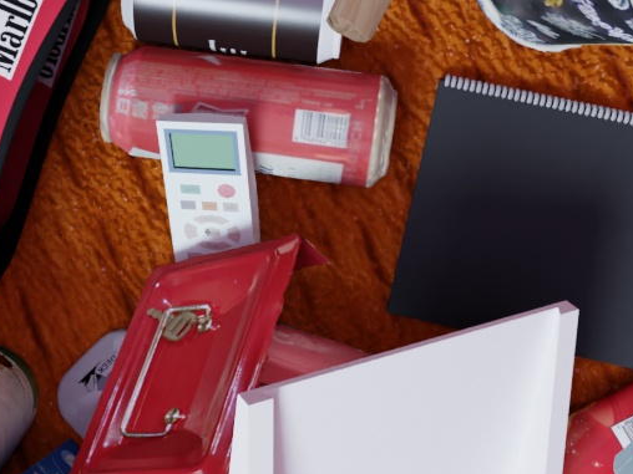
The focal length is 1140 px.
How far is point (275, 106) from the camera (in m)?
0.65
